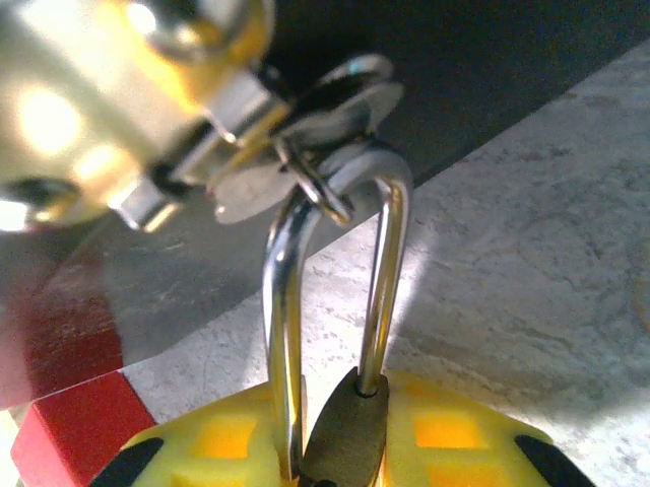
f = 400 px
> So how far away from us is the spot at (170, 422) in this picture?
About 6.8 cm from the camera.
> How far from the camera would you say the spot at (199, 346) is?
Around 12.8 cm.
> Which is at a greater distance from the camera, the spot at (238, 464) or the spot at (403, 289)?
Looks like the spot at (403, 289).
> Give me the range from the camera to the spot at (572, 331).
It's 7.9 cm away.
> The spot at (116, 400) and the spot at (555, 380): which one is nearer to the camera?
It looks like the spot at (555, 380) is nearer.
